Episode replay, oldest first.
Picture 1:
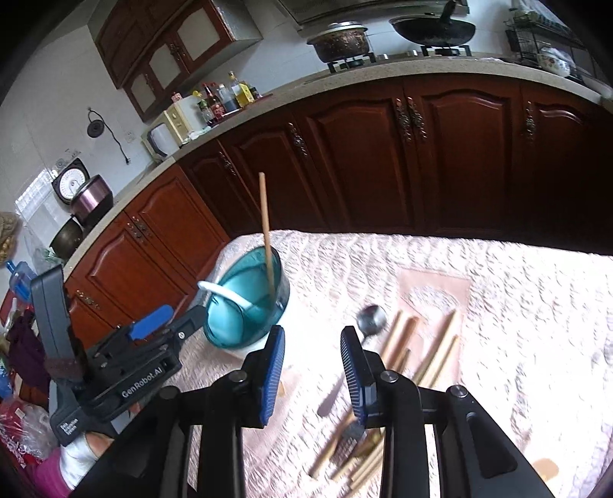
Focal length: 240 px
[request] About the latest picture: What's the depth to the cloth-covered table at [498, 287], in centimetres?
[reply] 22.6cm
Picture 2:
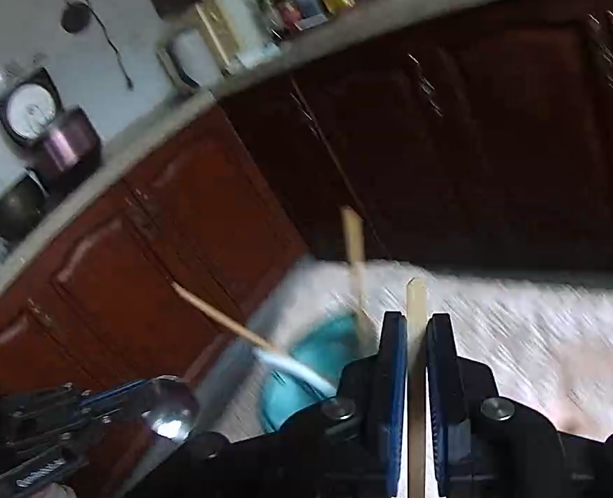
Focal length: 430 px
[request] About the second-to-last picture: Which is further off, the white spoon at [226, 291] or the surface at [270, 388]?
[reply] The white spoon at [226, 291]
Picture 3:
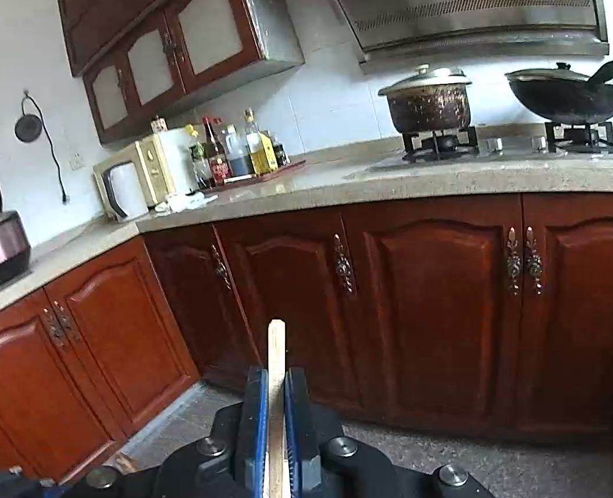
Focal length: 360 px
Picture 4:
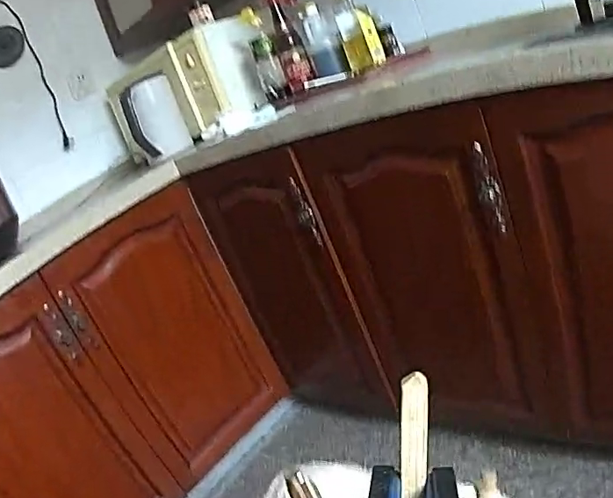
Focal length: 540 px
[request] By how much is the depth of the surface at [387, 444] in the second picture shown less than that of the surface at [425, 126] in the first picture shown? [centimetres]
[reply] 50.7cm
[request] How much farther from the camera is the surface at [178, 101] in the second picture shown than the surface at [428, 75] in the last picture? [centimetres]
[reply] 89.1cm
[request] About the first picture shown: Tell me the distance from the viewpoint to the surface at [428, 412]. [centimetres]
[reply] 6.4cm
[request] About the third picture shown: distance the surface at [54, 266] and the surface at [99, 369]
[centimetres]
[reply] 39.3cm
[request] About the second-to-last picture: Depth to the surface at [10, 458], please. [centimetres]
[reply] 68.9cm
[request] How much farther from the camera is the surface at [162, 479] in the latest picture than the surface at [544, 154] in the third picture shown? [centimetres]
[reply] 62.9cm
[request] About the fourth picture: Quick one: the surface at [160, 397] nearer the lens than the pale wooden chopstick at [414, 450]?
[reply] No
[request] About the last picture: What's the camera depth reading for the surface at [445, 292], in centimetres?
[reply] 97.6cm
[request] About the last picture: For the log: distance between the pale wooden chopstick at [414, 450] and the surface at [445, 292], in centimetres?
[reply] 89.2cm
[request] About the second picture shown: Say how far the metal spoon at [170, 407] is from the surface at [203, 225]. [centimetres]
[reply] 119.7cm
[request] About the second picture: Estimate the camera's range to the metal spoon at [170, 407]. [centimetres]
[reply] 26.7cm
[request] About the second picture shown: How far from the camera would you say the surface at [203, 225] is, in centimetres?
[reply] 142.3cm
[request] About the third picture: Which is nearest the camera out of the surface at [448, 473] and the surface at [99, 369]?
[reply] The surface at [448, 473]
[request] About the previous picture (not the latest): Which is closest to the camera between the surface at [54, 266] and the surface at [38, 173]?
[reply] The surface at [54, 266]
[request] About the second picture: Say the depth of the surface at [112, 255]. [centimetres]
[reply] 122.0cm
